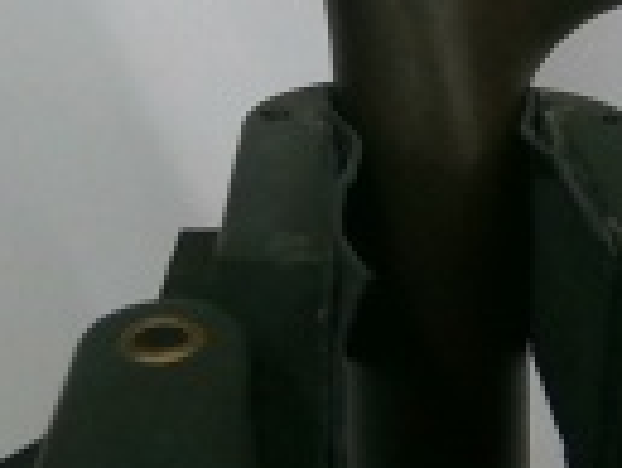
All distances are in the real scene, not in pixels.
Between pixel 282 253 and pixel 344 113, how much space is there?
1.03 inches

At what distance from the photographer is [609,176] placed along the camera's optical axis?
8.4 centimetres

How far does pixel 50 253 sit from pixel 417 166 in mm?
114

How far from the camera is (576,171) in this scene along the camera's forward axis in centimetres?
8.5

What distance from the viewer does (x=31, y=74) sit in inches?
8.10

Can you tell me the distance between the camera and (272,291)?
0.243 feet

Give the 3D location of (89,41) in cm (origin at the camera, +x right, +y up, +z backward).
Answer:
(-4.5, 3.9, -21.0)

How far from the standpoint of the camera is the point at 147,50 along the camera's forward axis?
21.1cm

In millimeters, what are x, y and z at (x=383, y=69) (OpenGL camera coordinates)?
(7, 15, -93)

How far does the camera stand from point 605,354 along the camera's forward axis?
0.076 m

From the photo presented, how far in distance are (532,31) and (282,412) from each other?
0.042 meters

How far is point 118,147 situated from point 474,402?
122 mm

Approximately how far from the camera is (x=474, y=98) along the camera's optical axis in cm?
9.3

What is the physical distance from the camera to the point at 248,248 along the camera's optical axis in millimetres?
75

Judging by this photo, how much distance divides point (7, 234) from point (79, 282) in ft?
0.054

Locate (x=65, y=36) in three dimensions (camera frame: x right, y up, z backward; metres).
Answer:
(-0.050, 0.040, -0.210)

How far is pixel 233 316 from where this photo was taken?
0.244 ft

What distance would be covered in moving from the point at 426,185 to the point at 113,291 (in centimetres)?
10.7
